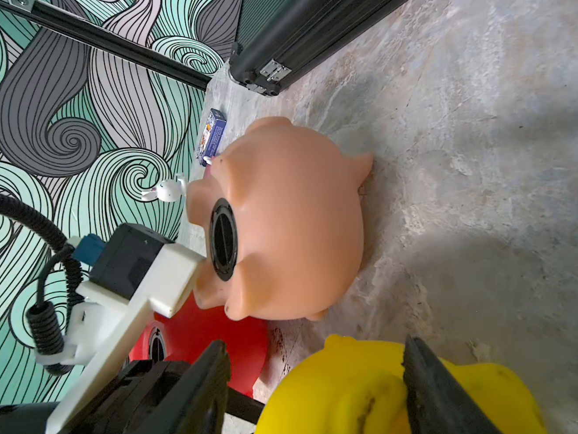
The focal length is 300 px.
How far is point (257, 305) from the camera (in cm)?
14.2
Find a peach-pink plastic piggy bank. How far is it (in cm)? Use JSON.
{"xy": [275, 209], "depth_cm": 14.6}
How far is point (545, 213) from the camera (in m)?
0.128
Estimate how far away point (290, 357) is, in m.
0.242
